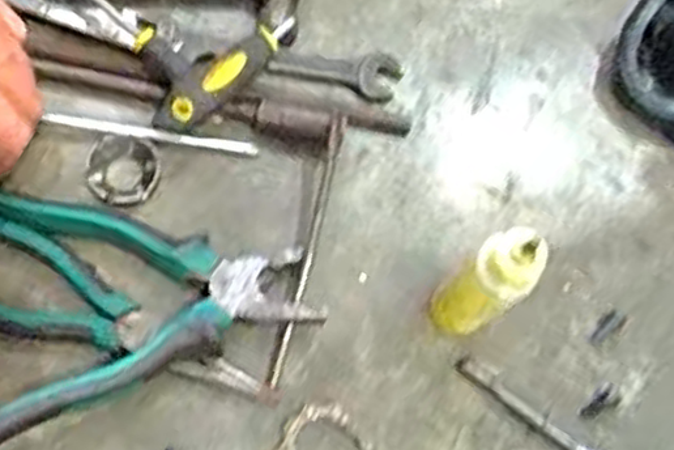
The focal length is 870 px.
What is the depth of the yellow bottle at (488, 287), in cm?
42.0
